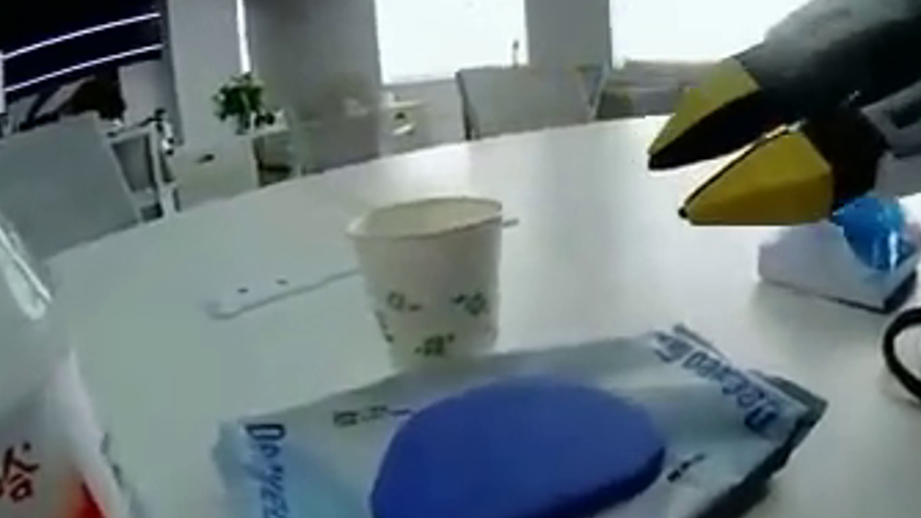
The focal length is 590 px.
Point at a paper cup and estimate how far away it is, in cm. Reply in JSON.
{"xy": [426, 252], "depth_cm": 23.8}
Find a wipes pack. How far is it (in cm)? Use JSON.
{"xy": [304, 464], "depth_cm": 20.4}
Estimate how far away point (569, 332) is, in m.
0.333
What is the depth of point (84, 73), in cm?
414.2
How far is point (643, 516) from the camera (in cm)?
18.5
